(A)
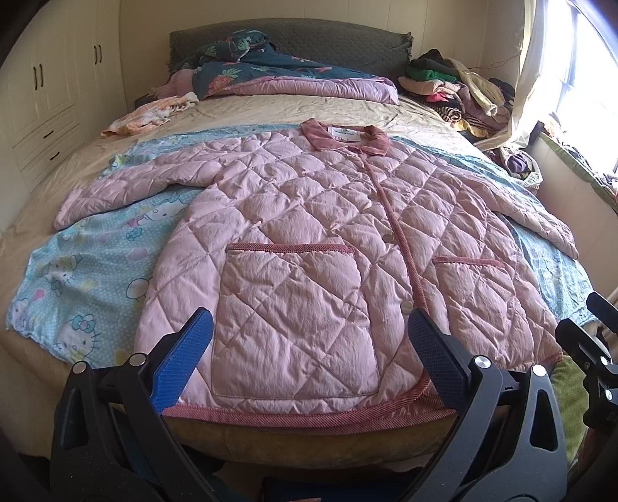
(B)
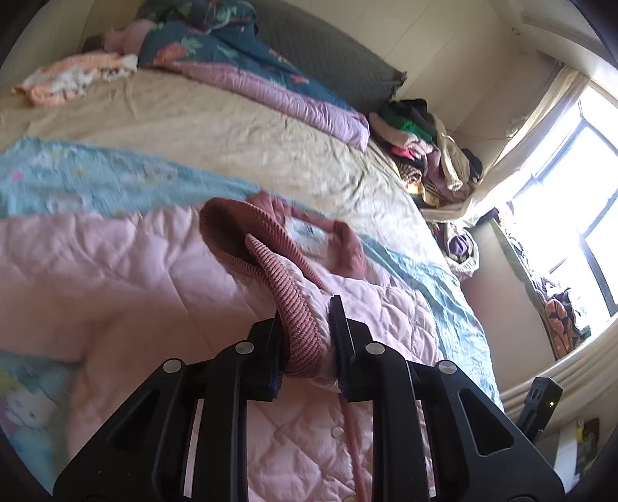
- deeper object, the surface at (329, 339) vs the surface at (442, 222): the surface at (442, 222)
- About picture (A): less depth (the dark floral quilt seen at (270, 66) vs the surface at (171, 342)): the surface at (171, 342)
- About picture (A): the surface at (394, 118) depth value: 0.91 m
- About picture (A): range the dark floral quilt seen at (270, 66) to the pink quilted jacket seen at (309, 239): 1.47 m
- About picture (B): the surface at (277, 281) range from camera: 0.10 m
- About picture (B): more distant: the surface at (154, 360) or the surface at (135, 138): the surface at (135, 138)
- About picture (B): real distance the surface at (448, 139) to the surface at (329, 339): 2.07 m
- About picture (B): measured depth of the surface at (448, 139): 1.57 m
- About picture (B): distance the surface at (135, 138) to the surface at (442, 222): 1.84 m
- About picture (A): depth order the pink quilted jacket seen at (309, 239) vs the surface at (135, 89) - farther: the surface at (135, 89)
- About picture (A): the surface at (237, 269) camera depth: 0.24 m
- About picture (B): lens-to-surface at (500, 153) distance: 1.42 m
